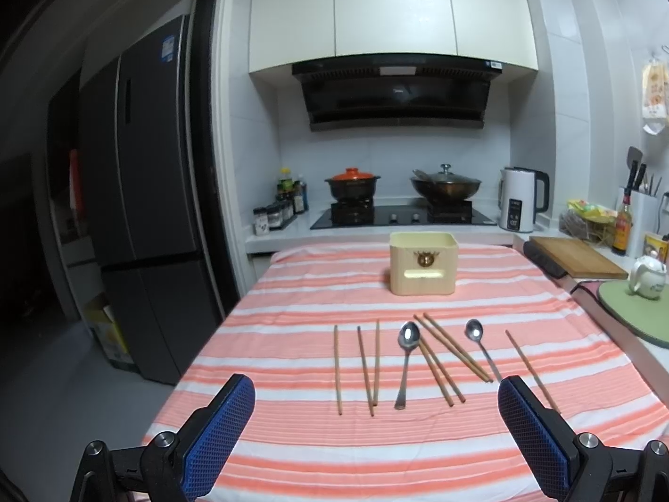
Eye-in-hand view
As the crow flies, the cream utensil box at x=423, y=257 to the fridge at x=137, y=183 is 1.207m.
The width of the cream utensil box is 0.157m.
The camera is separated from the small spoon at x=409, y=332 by 0.536m.
